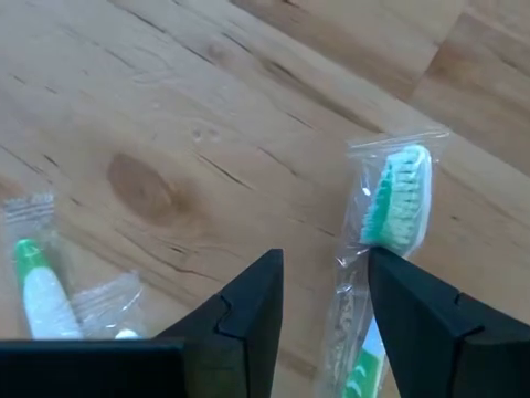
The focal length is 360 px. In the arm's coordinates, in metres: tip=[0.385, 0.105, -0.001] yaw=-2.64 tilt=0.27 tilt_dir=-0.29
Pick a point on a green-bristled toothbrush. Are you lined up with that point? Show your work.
Green-bristled toothbrush: at (392, 198)
Where the gripper would land: (333, 254)
Offset right in the picture ~ 0.017 m
Offset up in the picture ~ 0.019 m
Picture right, in the arm's axes = (cos(yaw), sin(yaw)) = (cos(-2.64), sin(-2.64)) = (-0.877, -0.481)
Picture up, in the arm's axes = (-sin(yaw), cos(yaw)) = (0.481, -0.877)
Move = offset right * picture right + offset up * picture up = 0.017 * (-0.877, -0.481) + 0.019 * (0.481, -0.877) = (-0.006, -0.025) m
Target = tip + move = (0.385, 0.105) + (-0.006, -0.025) = (0.379, 0.080) m
Length of the move = sqrt((-0.006)**2 + (-0.025)**2) = 0.026 m
Lined up (within 0.02 m)? 0.026 >= 0.02, so no
